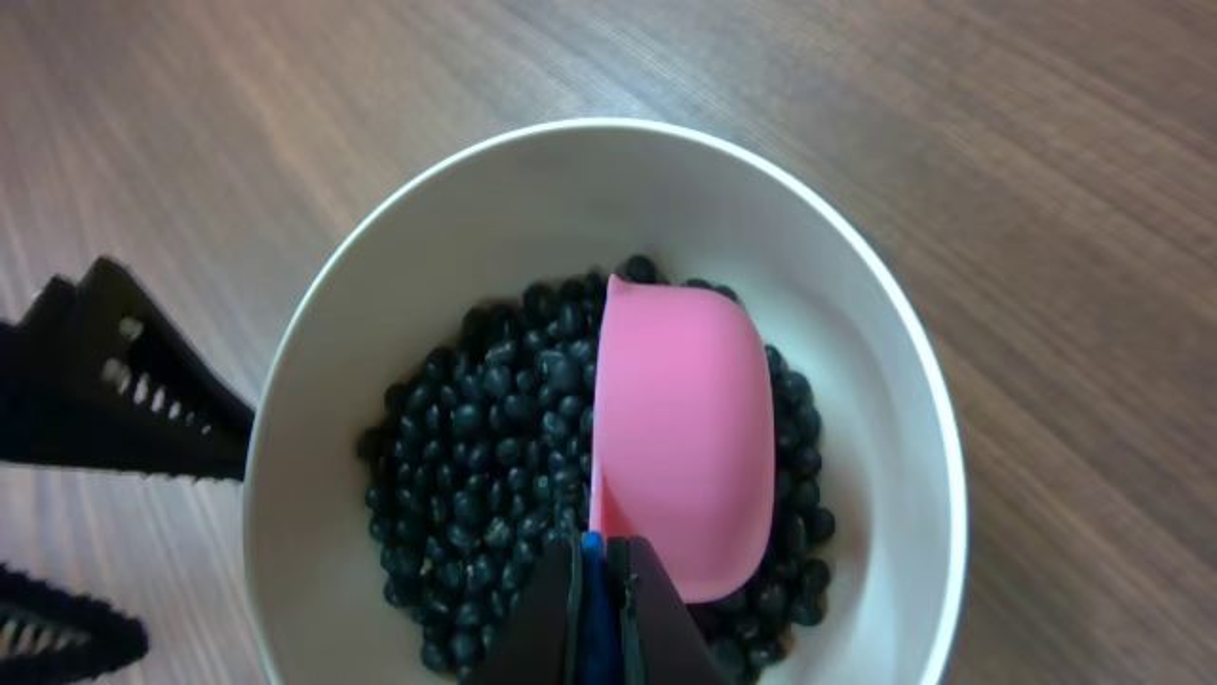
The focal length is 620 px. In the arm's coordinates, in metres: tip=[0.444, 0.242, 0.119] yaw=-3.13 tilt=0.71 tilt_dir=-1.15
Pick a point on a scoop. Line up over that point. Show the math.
Scoop: pixel (685, 438)
Spot straight below the gripper: (601, 567)
Error right in the picture ≈ 0.007 m
Error up in the picture ≈ 0.022 m
Picture right, in the arm's axes = (cos(yaw), sin(yaw)) = (cos(-3.13), sin(-3.13)) = (-1.000, -0.012)
Picture up, in the arm's axes = (-sin(yaw), cos(yaw)) = (0.012, -1.000)
Move = error right * picture right + error up * picture up = 0.007 * (-1.000, -0.012) + 0.022 * (0.012, -1.000) = (-0.007, -0.022) m
New position = tip + move = (0.444, 0.242) + (-0.007, -0.022) = (0.437, 0.220) m
Distance to move = sqrt((-0.007)^2 + (-0.022)^2) = 0.023 m
Lined up before the move (within 0.02 m)? 0.023 >= 0.02, so no
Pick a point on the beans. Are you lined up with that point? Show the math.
Beans: pixel (474, 497)
Spot straight below the gripper: (601, 567)
Error right in the picture ≈ -0.061 m
Error up in the picture ≈ 0.008 m
Picture right, in the arm's axes = (cos(yaw), sin(yaw)) = (cos(-3.13), sin(-3.13)) = (-1.000, -0.012)
Picture up, in the arm's axes = (-sin(yaw), cos(yaw)) = (0.012, -1.000)
Move = error right * picture right + error up * picture up = -0.061 * (-1.000, -0.012) + 0.008 * (0.012, -1.000) = (0.061, -0.007) m
New position = tip + move = (0.444, 0.242) + (0.061, -0.007) = (0.505, 0.235) m
Distance to move = sqrt(0.061^2 + (-0.007)^2) = 0.061 m
Lined up (within 0.02 m)? 0.061 >= 0.02, so no
